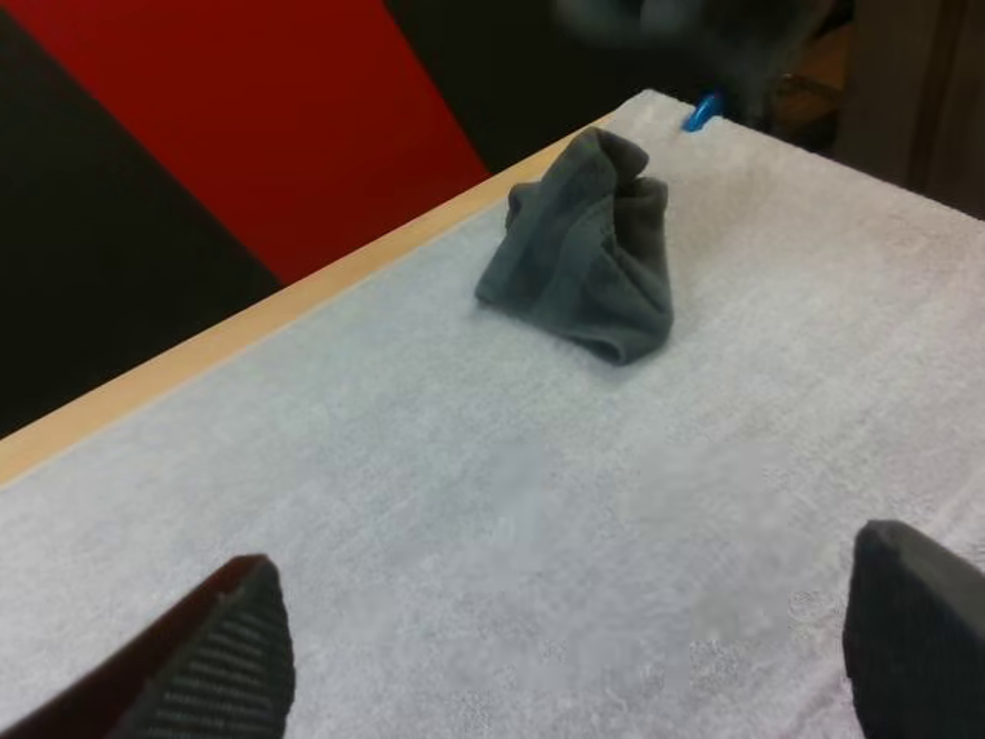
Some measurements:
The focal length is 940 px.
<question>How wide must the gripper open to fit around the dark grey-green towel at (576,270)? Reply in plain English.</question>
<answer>The physical width of the dark grey-green towel at (576,270) comes out to 11.2 centimeters.</answer>
